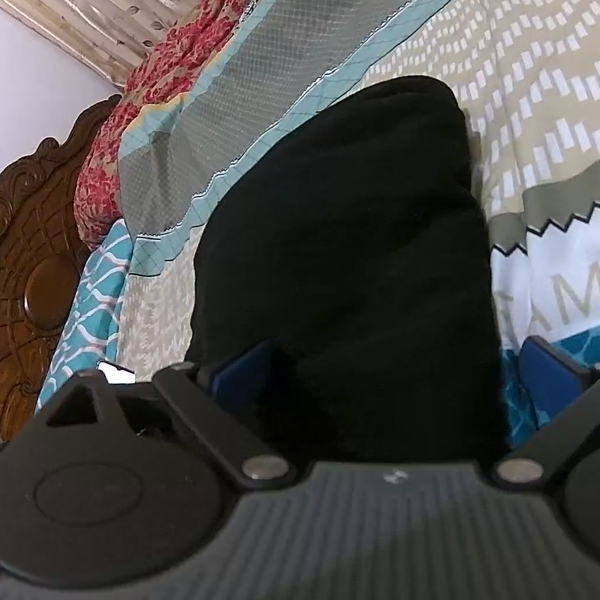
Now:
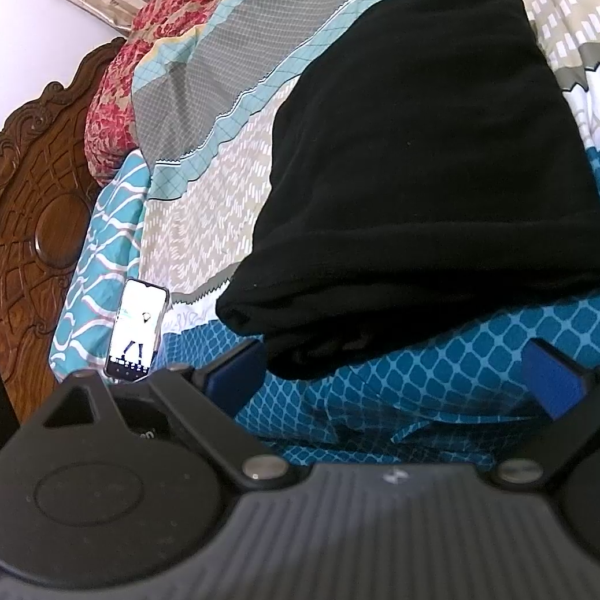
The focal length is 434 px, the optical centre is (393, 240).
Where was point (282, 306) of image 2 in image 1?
hidden
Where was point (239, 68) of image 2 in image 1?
[216, 146]
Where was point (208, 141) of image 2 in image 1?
[185, 221]
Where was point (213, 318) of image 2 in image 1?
hidden
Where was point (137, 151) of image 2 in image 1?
[122, 220]
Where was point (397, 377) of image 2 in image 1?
hidden
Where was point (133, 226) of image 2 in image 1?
[114, 299]
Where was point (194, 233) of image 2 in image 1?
[162, 322]
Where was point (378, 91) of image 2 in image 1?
[257, 262]
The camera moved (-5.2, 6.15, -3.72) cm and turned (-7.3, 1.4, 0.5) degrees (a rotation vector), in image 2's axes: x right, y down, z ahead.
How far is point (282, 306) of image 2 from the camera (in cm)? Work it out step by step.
Same point in image 1: hidden, so can't triangulate
Depth ≈ 21.7 cm
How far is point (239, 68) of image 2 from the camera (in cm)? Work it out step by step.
Same point in image 1: (216, 146)
Lens distortion: too large to triangulate
Depth ≈ 71.0 cm
